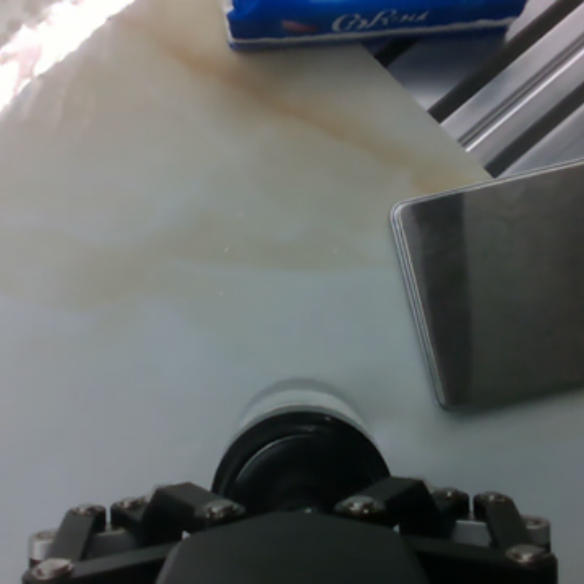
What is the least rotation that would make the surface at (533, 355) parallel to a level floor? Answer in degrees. 2
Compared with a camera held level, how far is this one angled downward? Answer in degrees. 88
